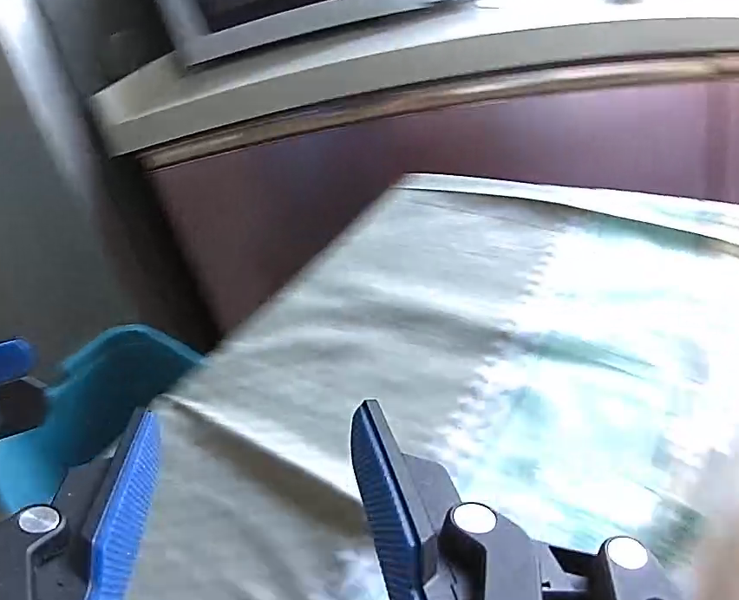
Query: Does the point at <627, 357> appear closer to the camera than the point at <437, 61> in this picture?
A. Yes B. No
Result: A
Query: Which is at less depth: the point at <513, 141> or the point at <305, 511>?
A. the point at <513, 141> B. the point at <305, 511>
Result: B
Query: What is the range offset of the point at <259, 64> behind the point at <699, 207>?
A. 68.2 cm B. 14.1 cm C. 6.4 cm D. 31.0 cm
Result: D
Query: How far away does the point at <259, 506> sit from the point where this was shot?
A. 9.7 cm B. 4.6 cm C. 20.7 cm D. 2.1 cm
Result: C
